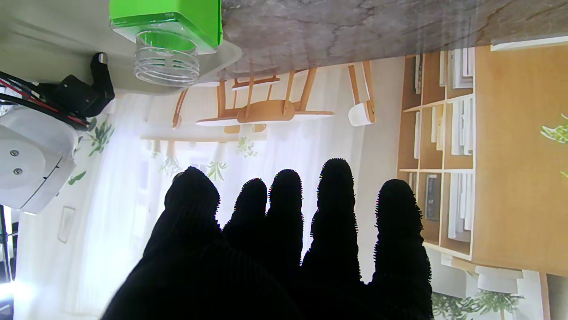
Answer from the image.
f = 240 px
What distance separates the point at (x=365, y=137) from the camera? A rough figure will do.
Approx. 473 millimetres

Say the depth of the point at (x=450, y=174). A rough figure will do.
Approx. 393 millimetres

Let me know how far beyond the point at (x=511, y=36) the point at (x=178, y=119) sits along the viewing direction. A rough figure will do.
Approx. 378 millimetres

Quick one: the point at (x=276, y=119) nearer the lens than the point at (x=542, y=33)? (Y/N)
N

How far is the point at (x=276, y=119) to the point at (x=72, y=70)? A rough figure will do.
Approx. 380 millimetres

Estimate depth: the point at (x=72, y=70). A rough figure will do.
Approx. 365 millimetres

